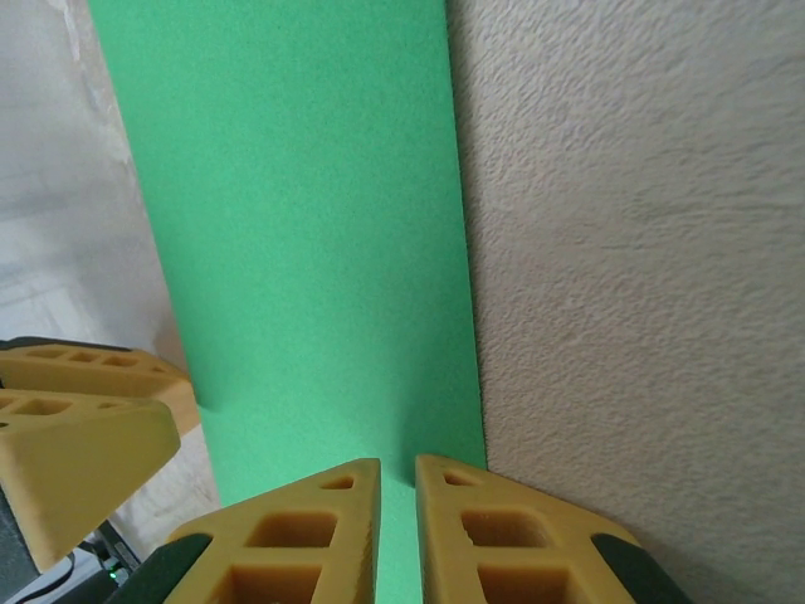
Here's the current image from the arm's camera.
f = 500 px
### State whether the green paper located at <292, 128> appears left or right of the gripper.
left

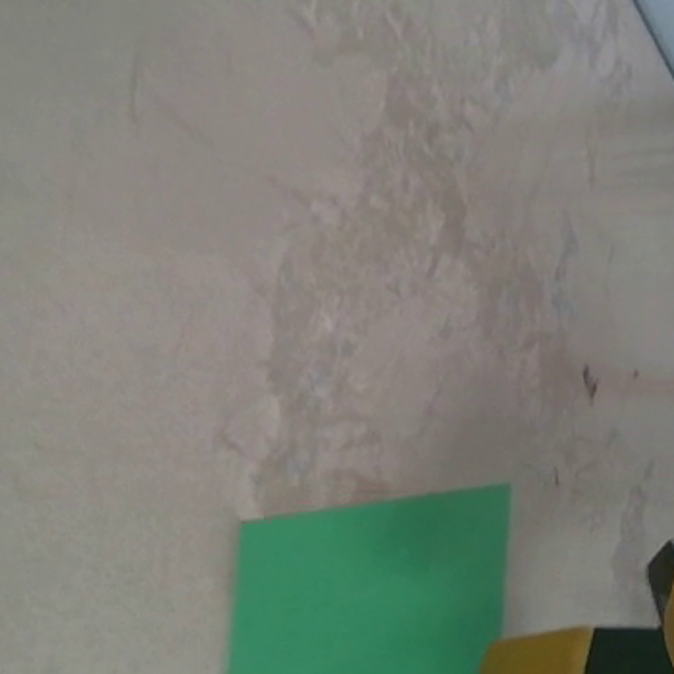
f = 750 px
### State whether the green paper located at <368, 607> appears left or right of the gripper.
right

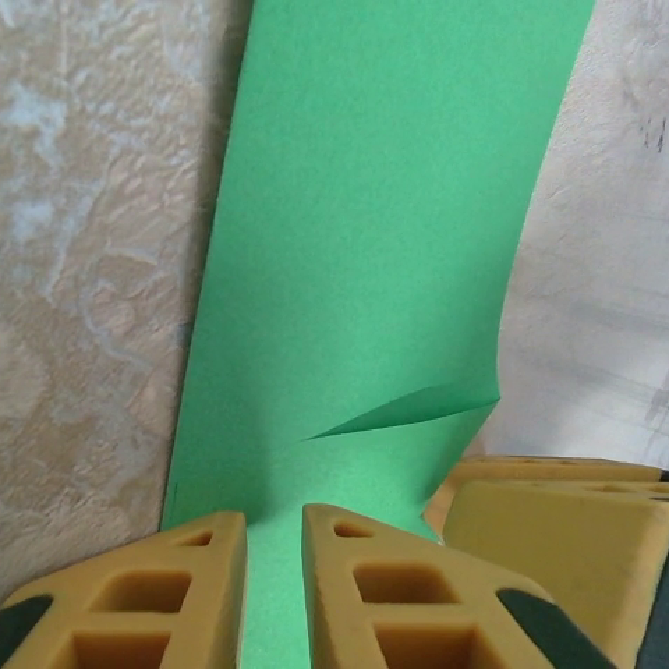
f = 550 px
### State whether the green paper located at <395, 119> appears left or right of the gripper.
right

